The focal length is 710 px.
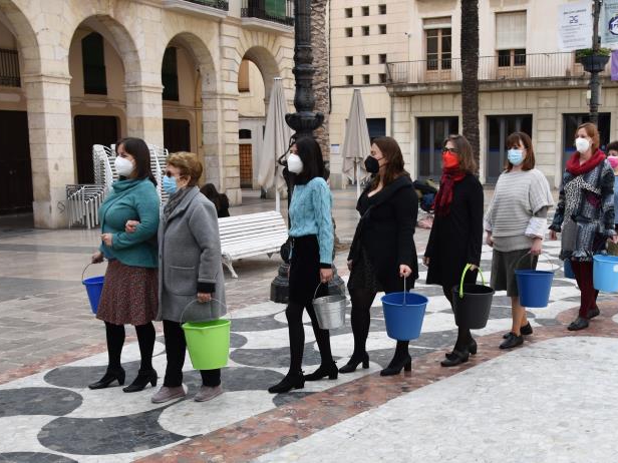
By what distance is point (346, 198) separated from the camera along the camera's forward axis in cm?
2433

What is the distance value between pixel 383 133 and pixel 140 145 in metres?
27.3

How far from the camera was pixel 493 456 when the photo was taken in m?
3.67

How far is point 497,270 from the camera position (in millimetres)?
5914

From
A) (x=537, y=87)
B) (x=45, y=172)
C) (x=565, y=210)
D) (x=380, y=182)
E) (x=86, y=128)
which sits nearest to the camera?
(x=380, y=182)

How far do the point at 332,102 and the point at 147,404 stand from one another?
30140 mm

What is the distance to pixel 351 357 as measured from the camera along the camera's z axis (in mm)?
5367

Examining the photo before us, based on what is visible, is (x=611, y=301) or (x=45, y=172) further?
(x=45, y=172)

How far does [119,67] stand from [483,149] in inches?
616

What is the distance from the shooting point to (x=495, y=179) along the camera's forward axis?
2986 cm

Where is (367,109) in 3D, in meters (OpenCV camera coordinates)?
(2.68, -5.56, 32.56)

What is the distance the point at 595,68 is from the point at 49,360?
15803 mm

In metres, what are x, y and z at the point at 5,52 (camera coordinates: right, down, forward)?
(-7.77, -4.59, 18.40)

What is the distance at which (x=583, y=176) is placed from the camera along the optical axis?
20.1ft

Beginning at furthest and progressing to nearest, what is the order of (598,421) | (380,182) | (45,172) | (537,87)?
1. (537,87)
2. (45,172)
3. (380,182)
4. (598,421)

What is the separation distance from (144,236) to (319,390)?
1555 mm

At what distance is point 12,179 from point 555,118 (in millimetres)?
20359

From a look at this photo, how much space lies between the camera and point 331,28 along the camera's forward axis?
33.5 m

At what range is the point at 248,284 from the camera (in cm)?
901

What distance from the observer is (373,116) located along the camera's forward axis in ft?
106

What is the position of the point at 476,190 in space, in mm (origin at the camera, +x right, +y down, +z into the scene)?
(1225, -298, 5219)

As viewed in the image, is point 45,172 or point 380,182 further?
point 45,172

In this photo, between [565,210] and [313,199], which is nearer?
[313,199]
